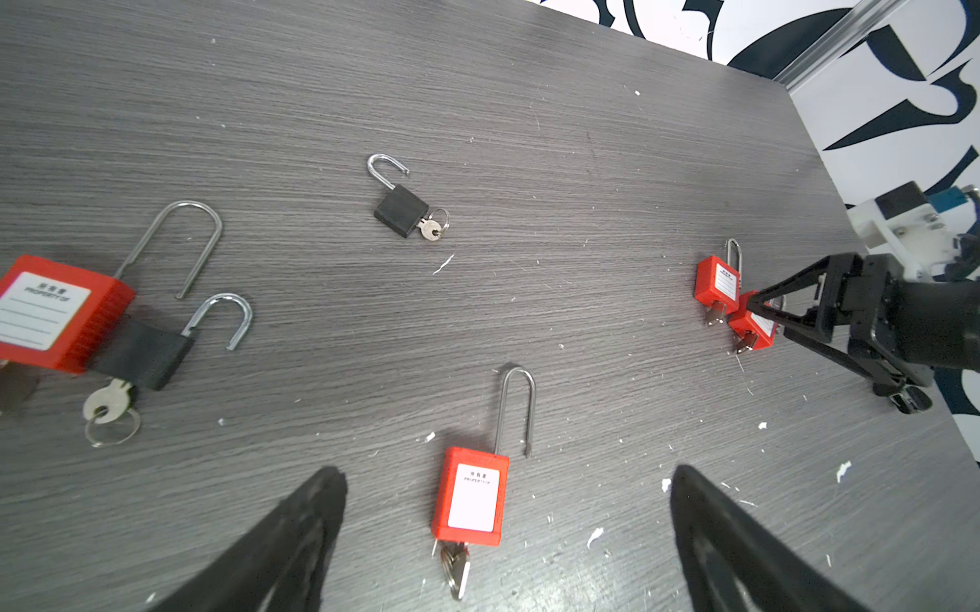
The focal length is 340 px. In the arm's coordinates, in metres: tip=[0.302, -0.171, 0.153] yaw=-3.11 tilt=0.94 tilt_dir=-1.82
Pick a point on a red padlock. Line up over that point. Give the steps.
Red padlock: at (467, 521)
Going straight down, the gripper lands at: (419, 471)
Gap right in the image ~ 0.026 m
Gap up in the image ~ -0.025 m
Image right, in the arm's axes = (cos(yaw), sin(yaw)) = (cos(-3.11), sin(-3.11)) = (-1.000, -0.032)
Image up, in the arm's axes = (-sin(yaw), cos(yaw)) = (0.032, -1.000)
Move = gap right * image right + gap up * image up = 0.026 * (-1.000, -0.032) + (-0.025) * (0.032, -1.000) = (-0.027, 0.024) m
Target = tip + move = (0.302, -0.171) + (-0.027, 0.024) = (0.275, -0.147) m
Length of the move = sqrt((-0.027)**2 + 0.024**2) = 0.036 m
Lined up before the move (within 0.02 m)? 0.036 >= 0.02, so no
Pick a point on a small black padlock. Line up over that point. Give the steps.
Small black padlock: at (403, 211)
Going straight down, the gripper lands at: (419, 471)
Gap right in the image ~ -0.031 m
Gap up in the image ~ 0.165 m
Image right, in the arm's axes = (cos(yaw), sin(yaw)) = (cos(-3.11), sin(-3.11)) = (-1.000, -0.032)
Image up, in the arm's axes = (-sin(yaw), cos(yaw)) = (0.032, -1.000)
Move = gap right * image right + gap up * image up = -0.031 * (-1.000, -0.032) + 0.165 * (0.032, -1.000) = (0.036, -0.164) m
Target = tip + move = (0.302, -0.171) + (0.036, -0.164) = (0.338, -0.335) m
Length of the move = sqrt(0.036**2 + (-0.164)**2) = 0.168 m
Lined up before the move (within 0.02 m)? 0.168 >= 0.02, so no
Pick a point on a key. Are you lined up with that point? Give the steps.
Key: at (110, 398)
Going straight down, the gripper lands at: (419, 471)
Gap right in the image ~ -0.158 m
Gap up in the image ~ 0.033 m
Image right, in the arm's axes = (cos(yaw), sin(yaw)) = (cos(-3.11), sin(-3.11)) = (-1.000, -0.032)
Image up, in the arm's axes = (-sin(yaw), cos(yaw)) = (0.032, -1.000)
Move = gap right * image right + gap up * image up = -0.158 * (-1.000, -0.032) + 0.033 * (0.032, -1.000) = (0.159, -0.028) m
Target = tip + move = (0.302, -0.171) + (0.159, -0.028) = (0.461, -0.199) m
Length of the move = sqrt(0.159**2 + (-0.028)**2) = 0.161 m
Lined up (within 0.02 m)? 0.161 >= 0.02, so no
